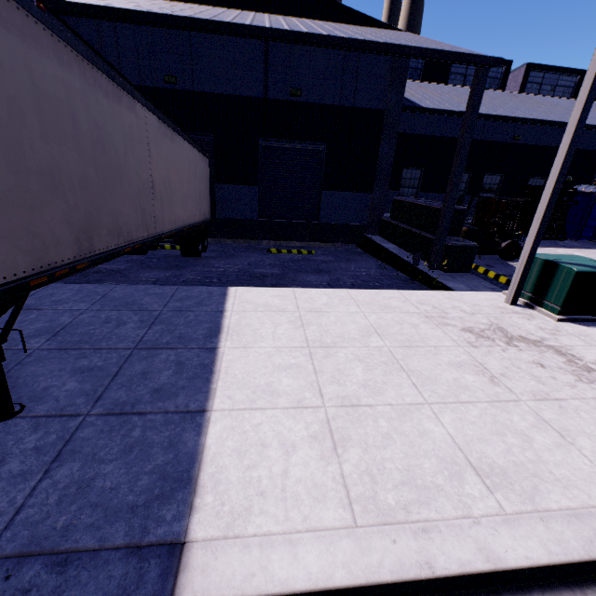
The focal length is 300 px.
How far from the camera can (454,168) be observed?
8.71m

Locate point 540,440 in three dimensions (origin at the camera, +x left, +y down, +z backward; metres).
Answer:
(-2.56, 1.50, -3.14)

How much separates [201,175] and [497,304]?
10716mm

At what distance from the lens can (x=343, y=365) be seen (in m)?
4.15

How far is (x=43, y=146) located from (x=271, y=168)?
1157 centimetres

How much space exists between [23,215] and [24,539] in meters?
2.74

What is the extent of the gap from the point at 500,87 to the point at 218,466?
29.4m

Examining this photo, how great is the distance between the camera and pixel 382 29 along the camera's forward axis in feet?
38.8

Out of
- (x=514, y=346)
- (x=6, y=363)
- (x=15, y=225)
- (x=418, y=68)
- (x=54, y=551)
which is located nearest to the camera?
(x=54, y=551)

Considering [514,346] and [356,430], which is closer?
[356,430]

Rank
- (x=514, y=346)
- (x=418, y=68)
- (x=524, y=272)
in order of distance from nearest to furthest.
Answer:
(x=514, y=346) → (x=524, y=272) → (x=418, y=68)

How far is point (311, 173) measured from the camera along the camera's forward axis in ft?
46.1

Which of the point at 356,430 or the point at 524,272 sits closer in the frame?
the point at 356,430

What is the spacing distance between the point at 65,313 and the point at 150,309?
1.31m

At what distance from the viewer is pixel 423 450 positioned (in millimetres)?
2926

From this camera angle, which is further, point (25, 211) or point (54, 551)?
point (25, 211)

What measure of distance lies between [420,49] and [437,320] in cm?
671

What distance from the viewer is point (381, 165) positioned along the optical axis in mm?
13875

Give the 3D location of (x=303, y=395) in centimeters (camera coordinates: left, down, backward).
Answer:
(-6, 116, -354)

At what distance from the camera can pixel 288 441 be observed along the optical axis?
291cm

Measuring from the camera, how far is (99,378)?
3584 mm

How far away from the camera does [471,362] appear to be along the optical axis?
4.42 m

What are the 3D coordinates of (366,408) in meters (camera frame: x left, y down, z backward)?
(-0.78, 1.26, -3.41)
